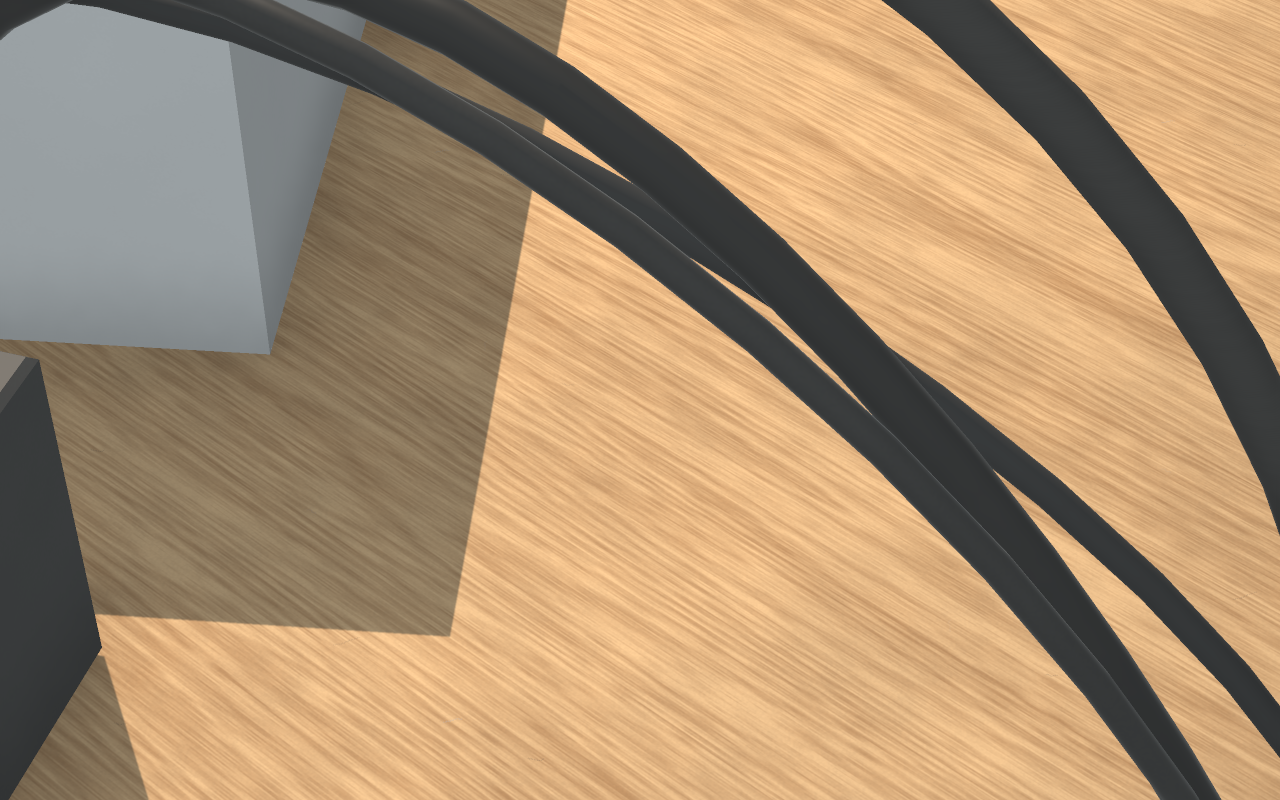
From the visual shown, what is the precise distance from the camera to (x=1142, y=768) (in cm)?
41.3

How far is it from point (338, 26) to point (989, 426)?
407 mm

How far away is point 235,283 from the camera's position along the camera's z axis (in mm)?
706

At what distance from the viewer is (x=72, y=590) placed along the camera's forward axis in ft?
2.012

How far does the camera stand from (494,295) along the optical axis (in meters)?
0.744

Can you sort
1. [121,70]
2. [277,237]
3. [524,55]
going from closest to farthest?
1. [524,55]
2. [121,70]
3. [277,237]

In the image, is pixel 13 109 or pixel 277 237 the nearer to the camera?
pixel 13 109

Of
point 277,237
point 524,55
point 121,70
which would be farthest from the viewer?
point 277,237

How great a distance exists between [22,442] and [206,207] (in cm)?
13.6

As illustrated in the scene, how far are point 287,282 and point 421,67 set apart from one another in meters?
0.120

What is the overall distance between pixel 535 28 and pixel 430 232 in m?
0.115

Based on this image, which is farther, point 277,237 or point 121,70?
point 277,237

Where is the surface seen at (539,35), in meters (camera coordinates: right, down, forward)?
(-0.034, -0.124, 0.844)

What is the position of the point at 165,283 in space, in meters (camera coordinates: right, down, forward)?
(-0.136, -0.033, 0.709)

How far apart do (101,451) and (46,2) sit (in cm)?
28.4

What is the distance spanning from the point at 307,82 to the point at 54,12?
0.395 ft

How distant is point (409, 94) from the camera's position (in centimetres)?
34.3

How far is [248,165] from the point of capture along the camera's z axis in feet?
2.235

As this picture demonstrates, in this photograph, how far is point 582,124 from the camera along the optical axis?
0.388m

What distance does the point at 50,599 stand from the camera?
0.602 m

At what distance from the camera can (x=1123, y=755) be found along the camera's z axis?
2.019 ft

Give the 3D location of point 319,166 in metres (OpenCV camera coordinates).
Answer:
(-0.101, -0.074, 0.783)
